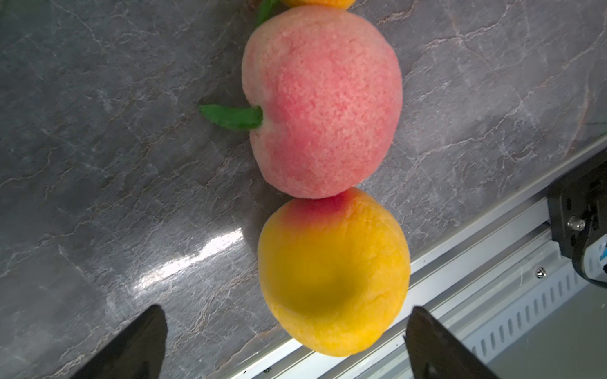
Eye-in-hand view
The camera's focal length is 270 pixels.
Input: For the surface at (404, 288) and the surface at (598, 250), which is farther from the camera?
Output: The surface at (598, 250).
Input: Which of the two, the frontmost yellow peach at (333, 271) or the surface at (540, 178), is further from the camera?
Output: The surface at (540, 178).
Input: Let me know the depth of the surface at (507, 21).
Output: 0.212 m.
